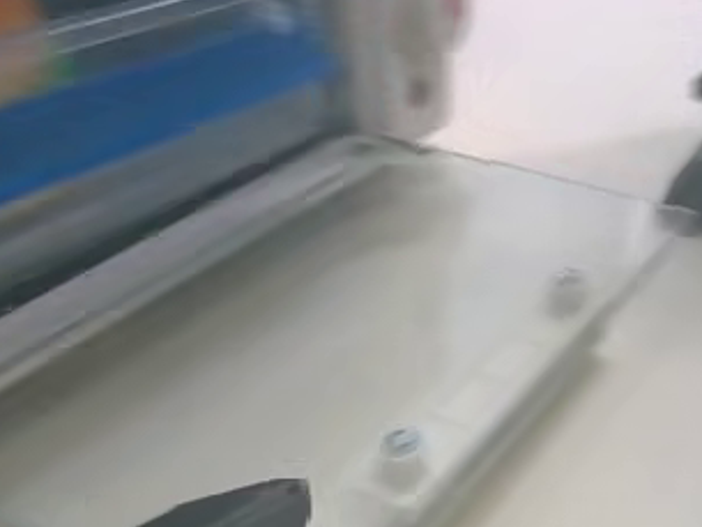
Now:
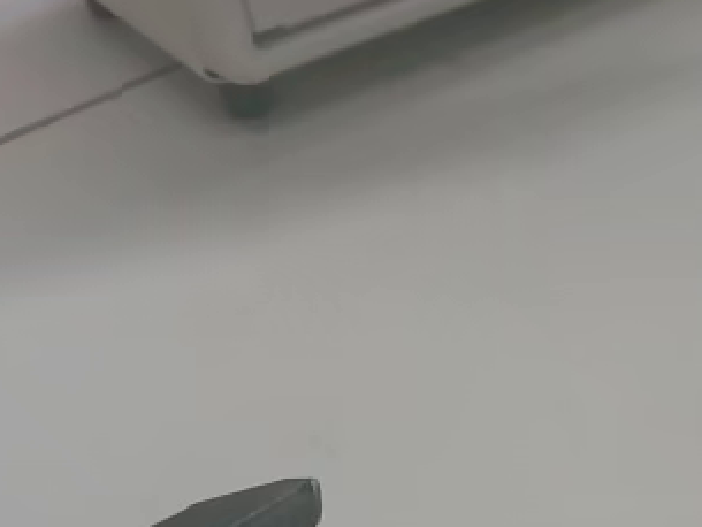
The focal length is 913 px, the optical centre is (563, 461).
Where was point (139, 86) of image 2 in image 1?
out of view
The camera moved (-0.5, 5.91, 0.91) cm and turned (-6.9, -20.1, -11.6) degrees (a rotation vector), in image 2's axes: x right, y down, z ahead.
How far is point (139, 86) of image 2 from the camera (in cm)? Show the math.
Match in image 1: out of view, so can't triangulate
Depth by eye ≈ 29.0 cm
